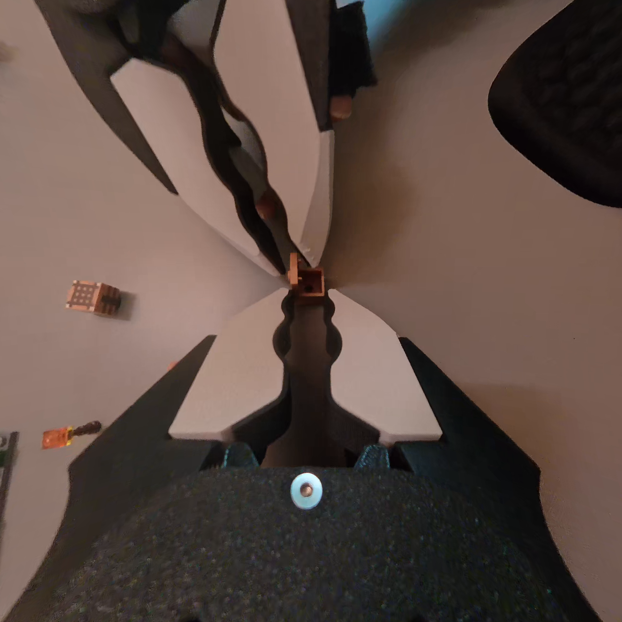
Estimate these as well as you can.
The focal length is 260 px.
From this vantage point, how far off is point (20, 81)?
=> approximately 7.4 inches
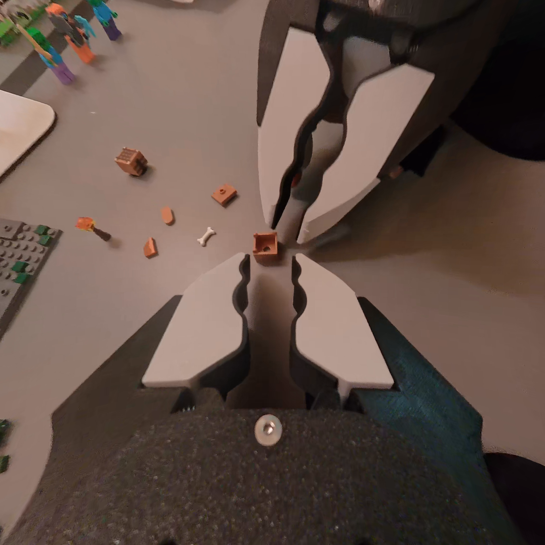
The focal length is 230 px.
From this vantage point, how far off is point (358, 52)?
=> approximately 4.3 inches
